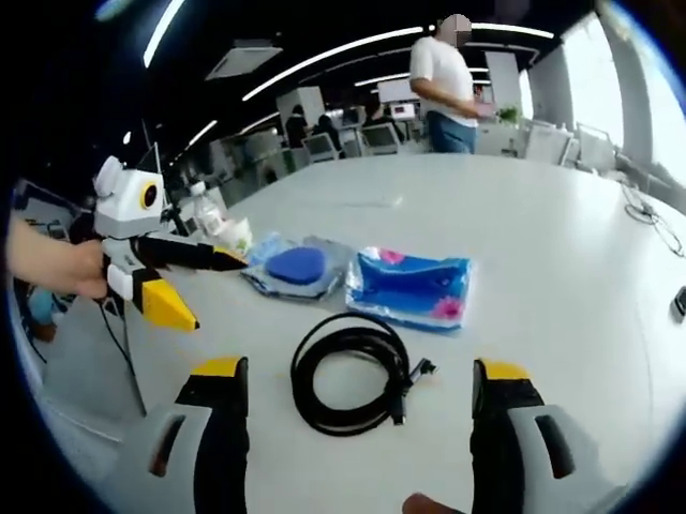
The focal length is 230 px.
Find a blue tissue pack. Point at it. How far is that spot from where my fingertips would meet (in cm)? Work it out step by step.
Where the fingertips would meet: at (374, 353), depth ≈ 12.8 cm
Blue tissue pack: at (405, 289), depth ≈ 24.9 cm
Forward = object depth - fingertip depth = 24.9 - 12.8 = 12.1 cm
Right of the fingertips ≈ 4.5 cm
Down from the fingertips ≈ -2.4 cm
Distance = √(forward² + right² + down²) = √(12.1² + 4.5² + (-2.4)²) = 13.1 cm
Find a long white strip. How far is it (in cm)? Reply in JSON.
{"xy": [261, 88], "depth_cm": 358.2}
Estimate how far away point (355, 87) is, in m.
3.827
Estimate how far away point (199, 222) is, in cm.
38.1
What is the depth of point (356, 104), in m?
3.817
